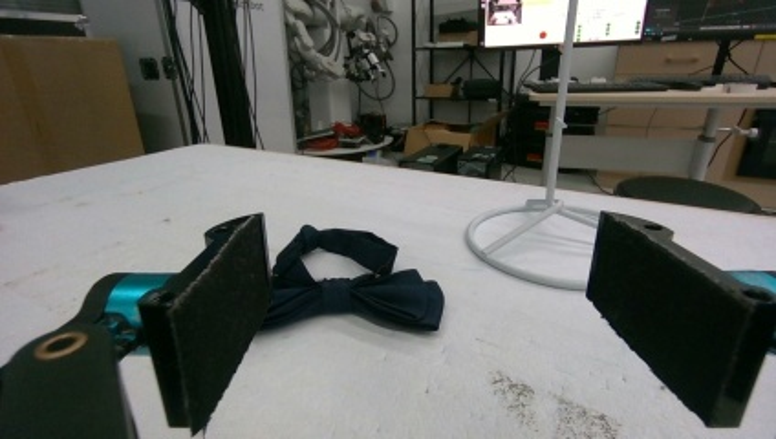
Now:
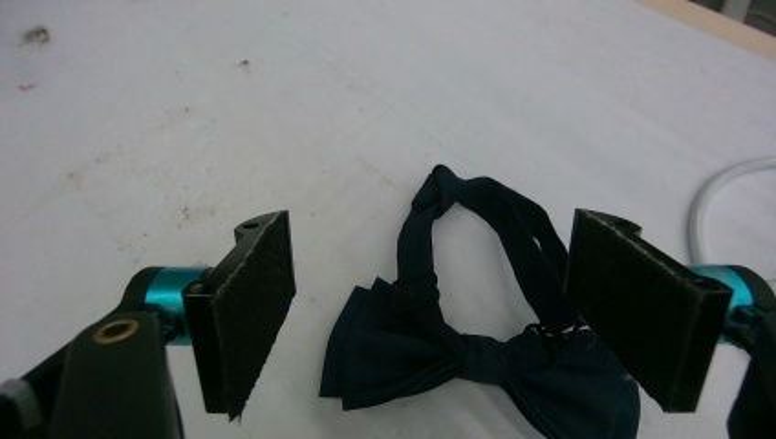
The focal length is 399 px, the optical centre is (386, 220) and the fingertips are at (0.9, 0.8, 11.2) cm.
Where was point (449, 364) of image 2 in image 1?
[312, 292]
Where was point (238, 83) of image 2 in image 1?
[161, 228]
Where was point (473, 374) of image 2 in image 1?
[330, 294]
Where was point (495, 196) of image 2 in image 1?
[342, 236]
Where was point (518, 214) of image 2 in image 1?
[357, 238]
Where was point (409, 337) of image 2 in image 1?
[285, 289]
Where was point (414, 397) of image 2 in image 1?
[293, 330]
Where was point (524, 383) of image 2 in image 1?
[365, 294]
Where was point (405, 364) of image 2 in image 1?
[283, 300]
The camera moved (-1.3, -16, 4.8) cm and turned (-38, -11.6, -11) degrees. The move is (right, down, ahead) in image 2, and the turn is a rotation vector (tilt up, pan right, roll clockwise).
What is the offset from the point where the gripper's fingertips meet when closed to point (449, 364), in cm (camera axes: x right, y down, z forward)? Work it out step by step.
Match in image 1: (312, 292)
Lens distortion: small
Without the rotation = (312, 292) rotated by (38, 11.6, 11) degrees = (407, 2)
Disparity in y = 2 - 364 = -362 px
Pixels from centre = 2 - 220 = -218 px
Depth = (focal length * move down - pixels from centre * move ahead) / disparity = (399 * (-16) - (-218) * 4.8) / (-362) = (-6384 - (-1046.4)) / (-362) = -5337.6 / (-362) = 14.7 cm
Right of the camera = (x - centre x) * depth / focal length = (449 - 386) * 14.7 / 399 = 2.3 cm
Down from the camera = (y - centre y) * depth / focal length = (364 - 220) * 14.7 / 399 = 5.3 cm
From the fingertips = (right, down, depth) - fingertips = (2.3, 5.3, 14.7) - (0.9, 0.8, 11.2) = (1.4, 4.5, 3.5) cm
Between the fingers? no
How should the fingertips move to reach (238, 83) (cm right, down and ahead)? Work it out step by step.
Match in image 1: (161, 228)
Lens distortion: small
Without the rotation = (161, 228) rotated by (38, 11.6, 11) degrees = (246, -112)
Disparity in y = -112 - 83 = -195 px
Pixels from centre = -112 - 220 = -332 px
Depth = (focal length * move down - pixels from centre * move ahead) / disparity = (399 * (-16) - (-332) * 4.8) / (-195) = (-6384 - (-1593.6)) / (-195) = -4790.4 / (-195) = 24.6 cm
Right of the camera = (x - centre x) * depth / focal length = (238 - 386) * 24.6 / 399 = -9.1 cm
Down from the camera = (y - centre y) * depth / focal length = (83 - 220) * 24.6 / 399 = -8.4 cm
From the fingertips = (right, down, depth) - fingertips = (-9.1, -8.4, 24.6) - (0.9, 0.8, 11.2) = (-10.0, -9.2, 13.4) cm
Between the fingers? no
